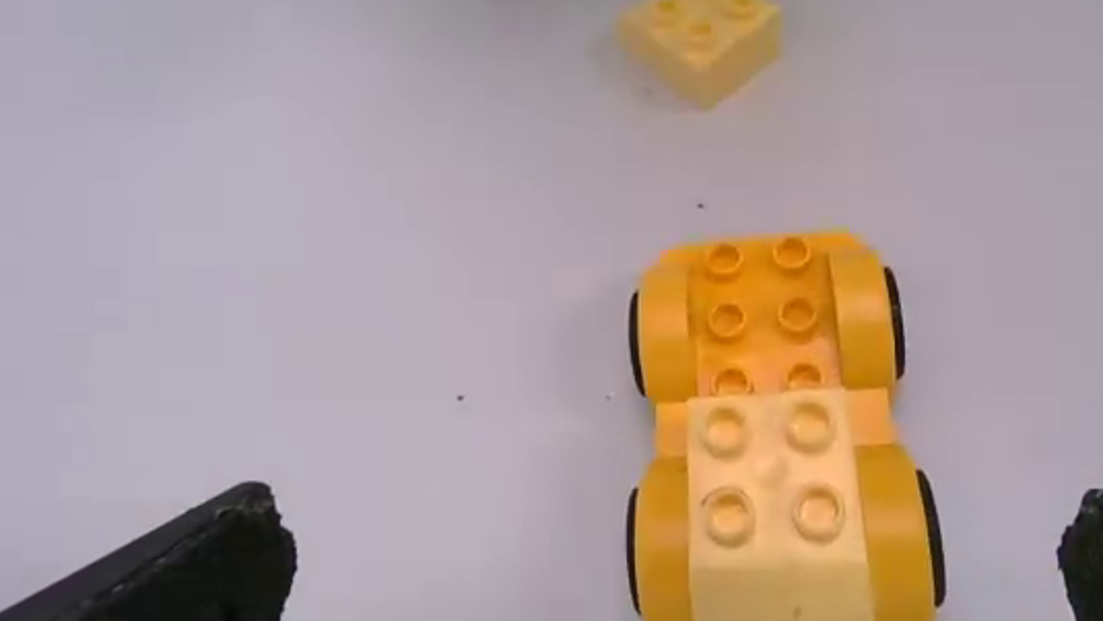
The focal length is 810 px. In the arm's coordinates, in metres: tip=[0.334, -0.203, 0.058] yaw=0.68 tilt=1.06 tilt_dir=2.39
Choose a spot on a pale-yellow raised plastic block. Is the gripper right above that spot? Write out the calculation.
Pale-yellow raised plastic block: pixel (782, 589)
Where the gripper would land: (751, 614)
Gap right in the image ≈ 0.006 m
Gap up in the image ≈ 0.004 m
Image right, in the arm's axes = (cos(yaw), sin(yaw)) = (cos(0.68), sin(0.68)) = (0.778, 0.629)
Image up, in the arm's axes = (-sin(yaw), cos(yaw)) = (-0.629, 0.778)
Move = gap right * image right + gap up * image up = 0.006 * (0.778, 0.629) + 0.004 * (-0.629, 0.778) = (0.002, 0.007) m
Target = tip + move = (0.334, -0.203) + (0.002, 0.007) = (0.336, -0.196) m
Length of the move = sqrt(0.002^2 + 0.007^2) = 0.007 m
Lined up (within 0.02 m)? 0.007 < 0.02, so yes
